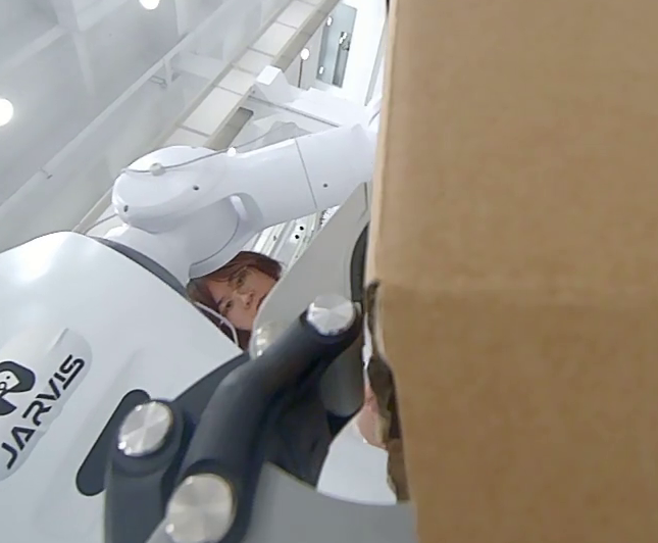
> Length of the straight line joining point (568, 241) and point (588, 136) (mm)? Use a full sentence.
As the crow flies, point (568, 241) to point (588, 136) is 21 mm.
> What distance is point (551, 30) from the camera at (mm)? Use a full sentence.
Seen from the camera, point (551, 30) lies at a depth of 82 mm.
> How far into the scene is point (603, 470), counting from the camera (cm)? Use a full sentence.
Point (603, 470) has a depth from the camera of 5.4 cm.
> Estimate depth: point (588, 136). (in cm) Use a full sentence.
From the lens, point (588, 136) is about 6.7 cm away.
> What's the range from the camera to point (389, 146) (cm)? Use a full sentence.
Along the camera's viewing axis, point (389, 146) is 6.9 cm out.
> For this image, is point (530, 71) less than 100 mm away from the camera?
Yes.
